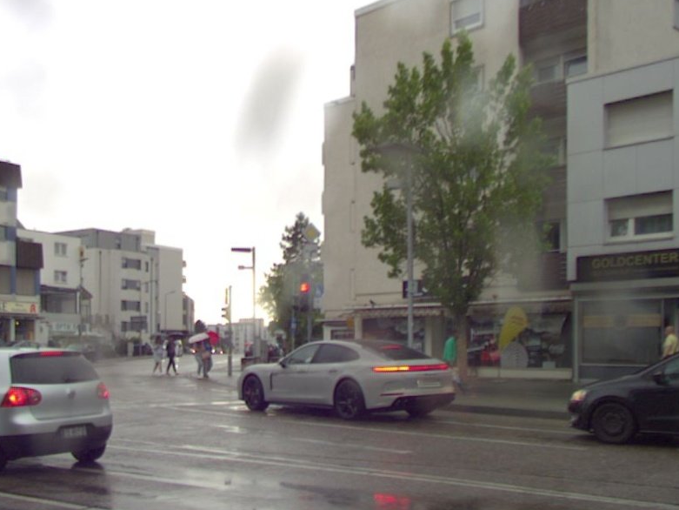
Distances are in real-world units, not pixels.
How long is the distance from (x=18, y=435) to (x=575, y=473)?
5.92m

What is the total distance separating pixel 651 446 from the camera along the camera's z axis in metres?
10.7

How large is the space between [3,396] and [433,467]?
15.7 ft

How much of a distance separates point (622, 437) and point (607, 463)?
7.41 ft

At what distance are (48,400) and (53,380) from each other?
231 millimetres

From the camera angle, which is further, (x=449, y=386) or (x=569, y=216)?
(x=569, y=216)

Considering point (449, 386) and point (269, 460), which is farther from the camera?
point (449, 386)

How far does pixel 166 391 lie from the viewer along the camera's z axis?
2080cm

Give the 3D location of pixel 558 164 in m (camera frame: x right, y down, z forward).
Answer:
(7.00, -2.79, 30.54)

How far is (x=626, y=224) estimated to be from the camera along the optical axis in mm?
27345

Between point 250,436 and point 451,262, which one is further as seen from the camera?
point 451,262

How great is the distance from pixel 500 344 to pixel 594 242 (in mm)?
5399

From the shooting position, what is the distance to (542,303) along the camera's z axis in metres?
30.5

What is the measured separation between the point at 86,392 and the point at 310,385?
7.00m

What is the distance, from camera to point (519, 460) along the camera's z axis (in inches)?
389

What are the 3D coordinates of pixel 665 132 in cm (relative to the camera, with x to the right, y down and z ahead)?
(892, -322, 2667)

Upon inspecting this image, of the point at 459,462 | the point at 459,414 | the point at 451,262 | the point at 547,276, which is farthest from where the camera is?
the point at 547,276

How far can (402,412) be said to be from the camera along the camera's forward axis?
15.0 m

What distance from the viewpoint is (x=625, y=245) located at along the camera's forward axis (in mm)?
27060

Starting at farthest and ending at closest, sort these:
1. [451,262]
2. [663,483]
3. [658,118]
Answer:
[658,118] > [451,262] > [663,483]

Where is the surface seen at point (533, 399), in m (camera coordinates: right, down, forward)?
(3.39, 2.54, 16.23)

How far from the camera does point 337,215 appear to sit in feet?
160

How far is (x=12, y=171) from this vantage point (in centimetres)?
6334
